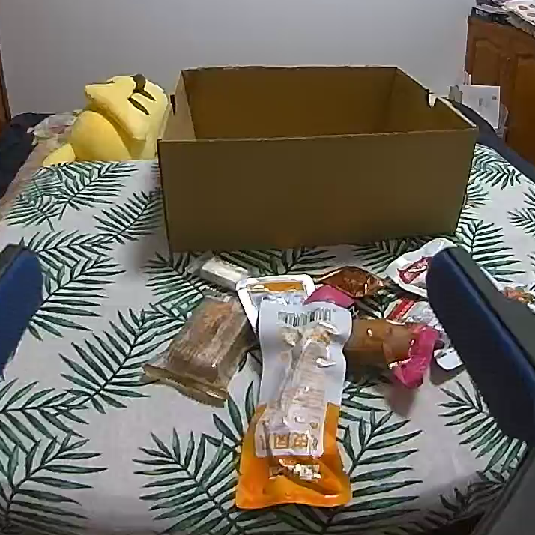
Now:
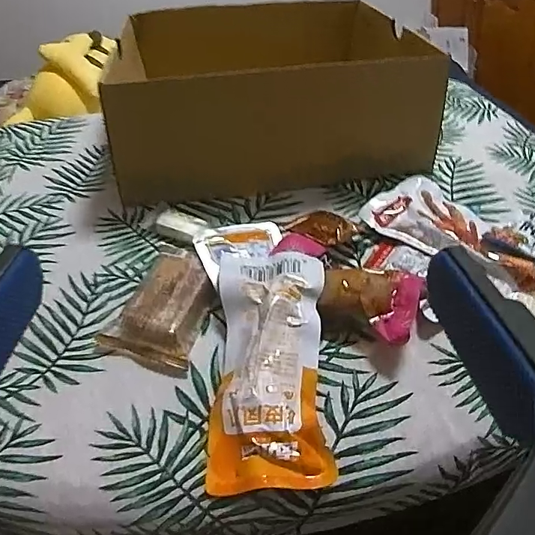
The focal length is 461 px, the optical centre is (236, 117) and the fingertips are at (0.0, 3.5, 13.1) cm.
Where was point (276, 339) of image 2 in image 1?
[307, 377]
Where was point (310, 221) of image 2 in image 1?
[341, 275]
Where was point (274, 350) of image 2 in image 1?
[304, 386]
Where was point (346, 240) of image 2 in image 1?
[372, 293]
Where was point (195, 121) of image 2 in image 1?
[243, 181]
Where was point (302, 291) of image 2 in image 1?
[331, 337]
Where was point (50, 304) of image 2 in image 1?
[99, 335]
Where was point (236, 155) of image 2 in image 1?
[278, 212]
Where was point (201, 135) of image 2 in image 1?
[248, 193]
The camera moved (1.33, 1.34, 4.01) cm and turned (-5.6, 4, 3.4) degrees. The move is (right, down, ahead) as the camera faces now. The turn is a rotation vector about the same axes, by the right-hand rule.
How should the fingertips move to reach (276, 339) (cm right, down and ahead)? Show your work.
Same point in image 1: (307, 377)
Lens distortion: too large to triangulate
Depth by eye: about 24.5 cm
Right of the camera: about 2.3 cm
Down from the camera: about 12.9 cm
Offset = (right, down, depth) - fingertips = (2.3, 12.9, 24.5) - (0.0, 3.5, 13.1) = (2.3, 9.4, 11.4) cm
Between the fingers? no
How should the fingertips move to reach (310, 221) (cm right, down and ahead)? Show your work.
Same point in image 1: (341, 275)
Lens distortion: too large to triangulate
Depth by eye: about 36.6 cm
Right of the camera: about 6.0 cm
Down from the camera: about 8.5 cm
Offset = (right, down, depth) - fingertips = (6.0, 8.5, 36.6) - (0.0, 3.5, 13.1) = (6.0, 5.0, 23.5) cm
Between the fingers? no
